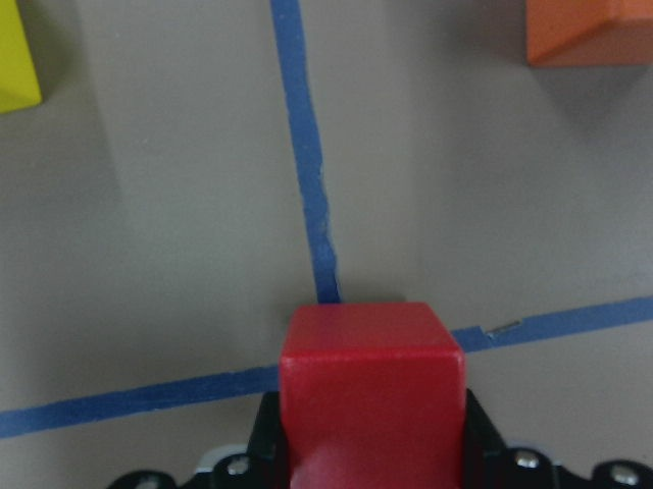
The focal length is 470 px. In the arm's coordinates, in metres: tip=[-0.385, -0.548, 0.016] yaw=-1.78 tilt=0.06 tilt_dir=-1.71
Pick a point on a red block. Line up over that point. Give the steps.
Red block: pixel (372, 372)
Where the gripper would land: (365, 415)
Gap right in the image ≈ -0.003 m
Gap up in the image ≈ 0.028 m
Image right, in the arm's axes = (cos(yaw), sin(yaw)) = (cos(-1.78), sin(-1.78)) = (-0.208, -0.978)
Image up, in the arm's axes = (-sin(yaw), cos(yaw)) = (0.978, -0.208)
Move = gap right × image right + gap up × image up = -0.003 × (-0.208, -0.978) + 0.028 × (0.978, -0.208) = (0.028, -0.003) m
New position = tip + move = (-0.385, -0.548) + (0.028, -0.003) = (-0.357, -0.551) m
Length of the move = √(0.028² + (-0.003)²) = 0.028 m
Lined up to begin with (within 0.02 m)? 0.028 ≥ 0.02, so no
